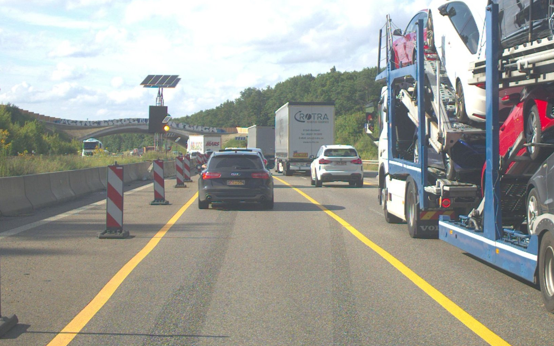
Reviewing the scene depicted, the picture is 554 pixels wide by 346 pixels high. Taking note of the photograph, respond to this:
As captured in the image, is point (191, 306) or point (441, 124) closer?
point (191, 306)

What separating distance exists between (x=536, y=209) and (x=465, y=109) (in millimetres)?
3045

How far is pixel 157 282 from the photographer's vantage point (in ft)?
43.3

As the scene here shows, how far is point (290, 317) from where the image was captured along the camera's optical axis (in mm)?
10582

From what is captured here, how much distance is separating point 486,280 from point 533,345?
14.4 feet

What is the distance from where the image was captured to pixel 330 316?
1062cm

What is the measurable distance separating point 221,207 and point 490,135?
12402mm

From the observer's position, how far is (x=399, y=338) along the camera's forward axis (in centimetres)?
942

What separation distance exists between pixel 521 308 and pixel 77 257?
689 cm

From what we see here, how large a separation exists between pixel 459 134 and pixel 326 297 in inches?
214

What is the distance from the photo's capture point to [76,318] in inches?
403

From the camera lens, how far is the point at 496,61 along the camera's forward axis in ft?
45.9

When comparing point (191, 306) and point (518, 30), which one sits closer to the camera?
point (191, 306)

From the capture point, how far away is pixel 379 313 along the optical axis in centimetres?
1094

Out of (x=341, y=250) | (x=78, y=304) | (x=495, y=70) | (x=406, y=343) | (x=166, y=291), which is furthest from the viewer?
(x=341, y=250)

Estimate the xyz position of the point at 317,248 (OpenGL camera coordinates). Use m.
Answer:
(0.62, -1.14, -17.76)

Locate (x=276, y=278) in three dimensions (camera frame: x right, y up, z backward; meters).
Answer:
(-0.01, -1.22, -13.66)

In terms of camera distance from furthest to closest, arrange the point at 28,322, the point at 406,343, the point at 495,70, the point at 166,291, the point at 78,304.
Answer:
1. the point at 495,70
2. the point at 166,291
3. the point at 78,304
4. the point at 28,322
5. the point at 406,343

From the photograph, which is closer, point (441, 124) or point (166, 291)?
point (166, 291)

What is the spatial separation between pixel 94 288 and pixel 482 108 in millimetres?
6608

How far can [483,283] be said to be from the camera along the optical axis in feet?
43.1

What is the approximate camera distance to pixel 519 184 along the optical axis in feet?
43.7

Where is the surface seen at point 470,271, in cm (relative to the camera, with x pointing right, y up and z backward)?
(245, -124, -1479)
